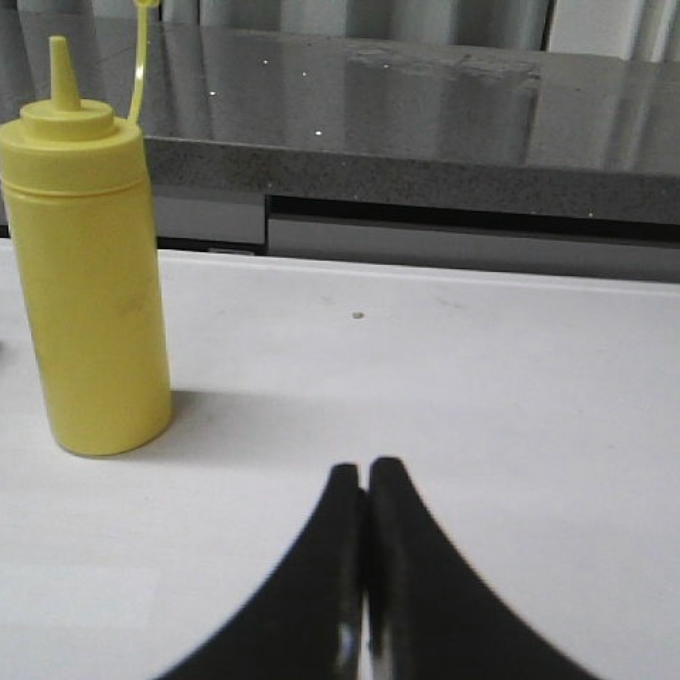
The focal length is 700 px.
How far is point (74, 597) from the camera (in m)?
0.288
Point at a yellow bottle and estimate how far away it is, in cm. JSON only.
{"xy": [72, 159], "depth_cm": 28.5}
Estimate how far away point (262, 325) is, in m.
0.491
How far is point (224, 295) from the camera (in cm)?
52.4
